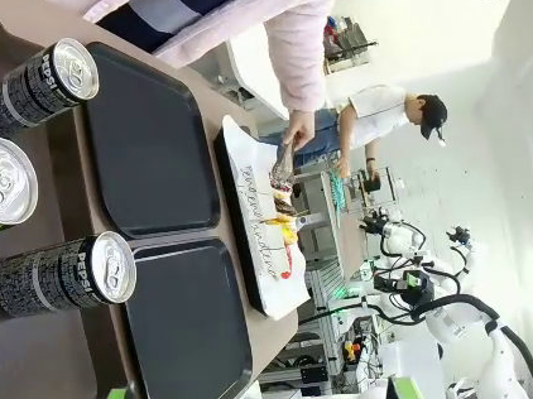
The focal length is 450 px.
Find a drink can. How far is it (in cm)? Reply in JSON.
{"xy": [83, 273], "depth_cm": 29.5}
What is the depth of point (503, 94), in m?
3.14
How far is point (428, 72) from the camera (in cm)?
349.0
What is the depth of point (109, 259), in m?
0.31
